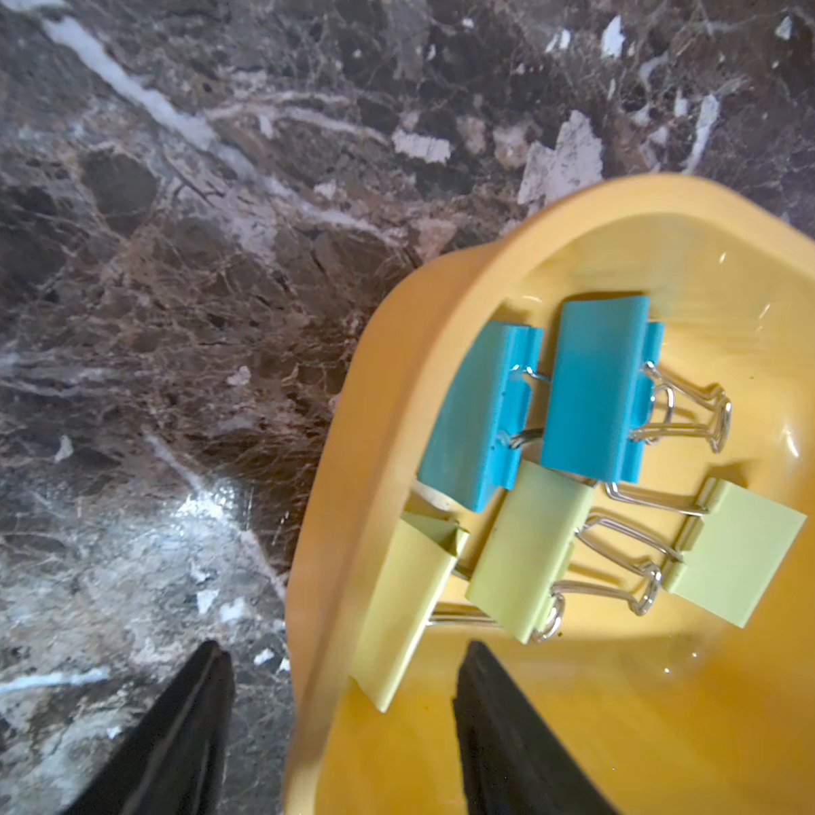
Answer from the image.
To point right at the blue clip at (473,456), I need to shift 3.6 centimeters to the right and 1.7 centimeters up.
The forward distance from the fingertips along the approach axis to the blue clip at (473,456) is 4.8 centimeters.
